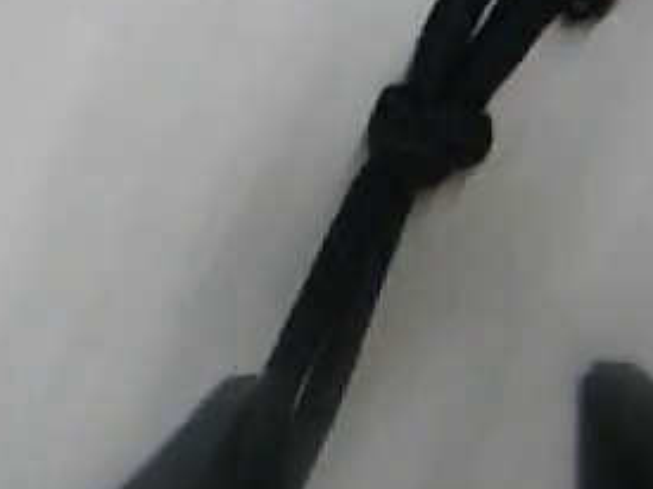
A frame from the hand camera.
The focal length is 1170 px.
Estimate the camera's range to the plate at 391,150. I can't spot any plate.
Distance of the spot at 93,172 relative to the spot at 86,105? ~11 mm
Can you see a knot? yes
Find the distance between the spot at 108,352 and the camera. ~203 mm
